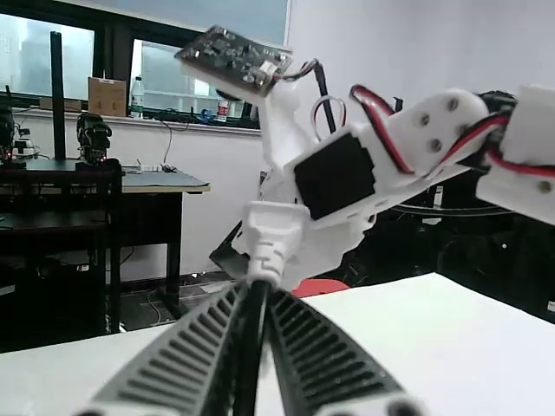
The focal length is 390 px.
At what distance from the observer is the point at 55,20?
5.741 feet

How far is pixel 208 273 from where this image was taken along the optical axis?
223.8cm

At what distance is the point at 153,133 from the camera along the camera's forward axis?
197.1 cm

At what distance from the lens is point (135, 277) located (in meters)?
2.038

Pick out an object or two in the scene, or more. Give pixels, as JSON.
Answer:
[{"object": "white two-prong plug", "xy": [264, 238]}]
